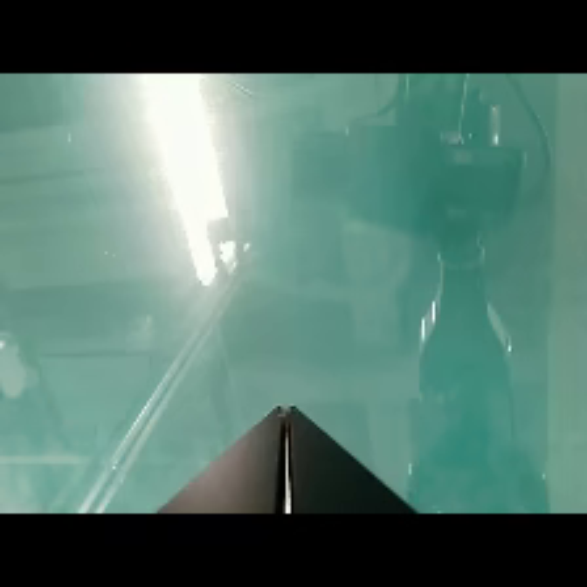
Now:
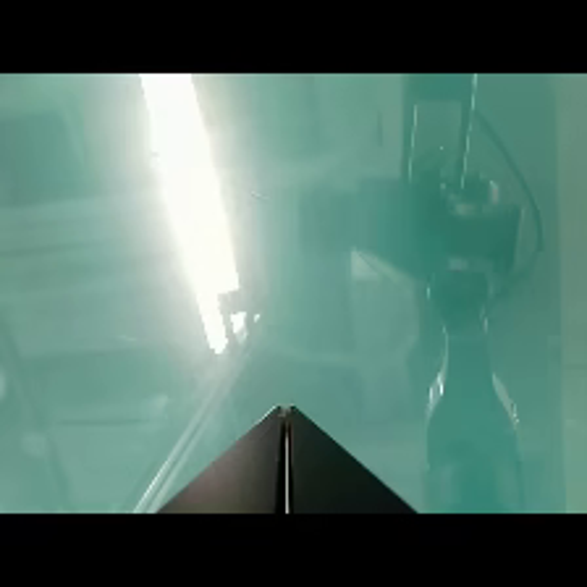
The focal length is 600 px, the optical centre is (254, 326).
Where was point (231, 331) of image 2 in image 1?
[221, 260]
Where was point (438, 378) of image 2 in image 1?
[433, 308]
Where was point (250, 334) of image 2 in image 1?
[239, 263]
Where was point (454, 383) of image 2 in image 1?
[445, 316]
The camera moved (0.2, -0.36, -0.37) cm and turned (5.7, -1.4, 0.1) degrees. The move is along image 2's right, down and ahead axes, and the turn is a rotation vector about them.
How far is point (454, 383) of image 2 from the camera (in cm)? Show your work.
Match in image 1: (445, 316)
Lens distortion: small
With the camera's turn undone = (445, 316) rotated by (-5.7, 1.4, -0.1) degrees = (462, 376)
Parallax in x = 462 − 454 = 8 px, too small to triangulate
Depth ≈ 26.7 cm
